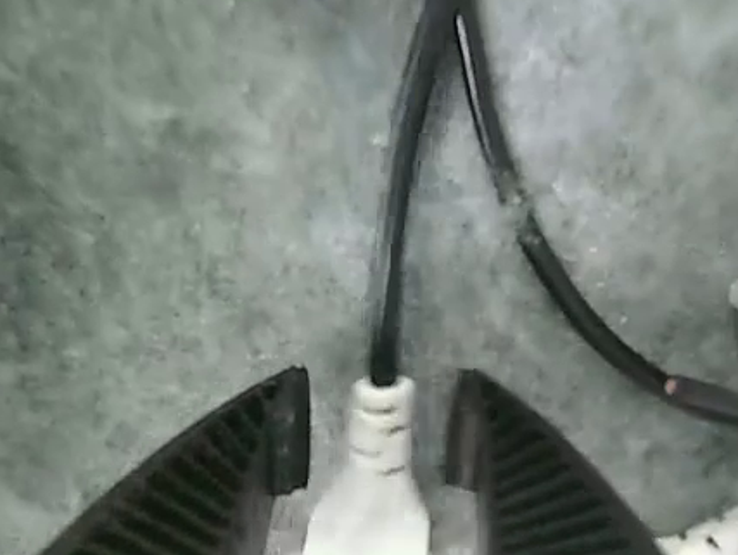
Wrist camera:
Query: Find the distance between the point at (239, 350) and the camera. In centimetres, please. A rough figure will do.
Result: 13 cm
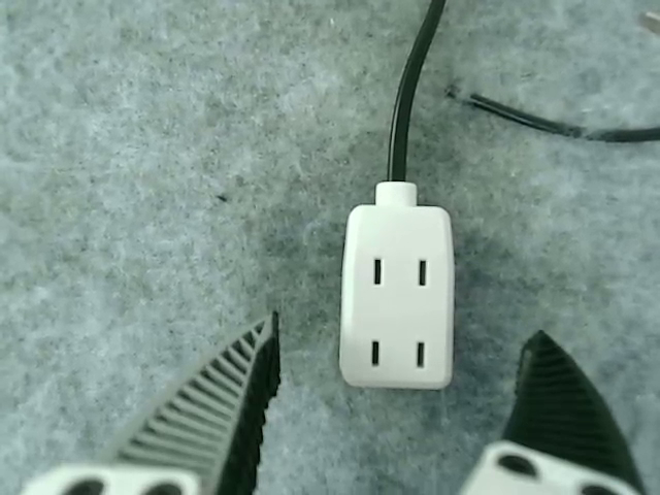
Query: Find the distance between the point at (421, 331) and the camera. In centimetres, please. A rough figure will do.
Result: 12 cm
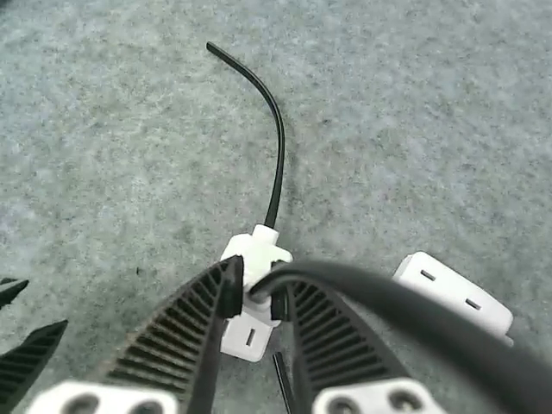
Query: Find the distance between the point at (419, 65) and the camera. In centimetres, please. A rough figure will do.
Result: 23 cm
